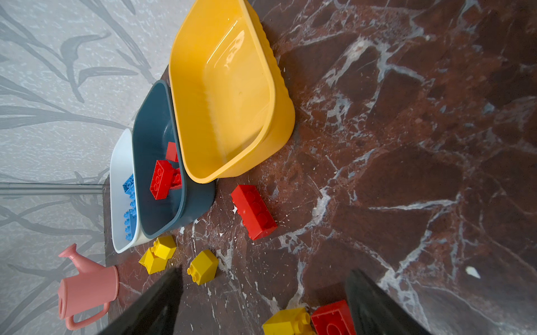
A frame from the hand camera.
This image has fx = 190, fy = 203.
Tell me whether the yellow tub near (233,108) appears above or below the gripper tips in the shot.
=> above
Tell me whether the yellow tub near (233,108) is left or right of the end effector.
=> left
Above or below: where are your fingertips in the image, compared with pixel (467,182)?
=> below
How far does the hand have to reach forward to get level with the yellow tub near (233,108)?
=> 9.6in
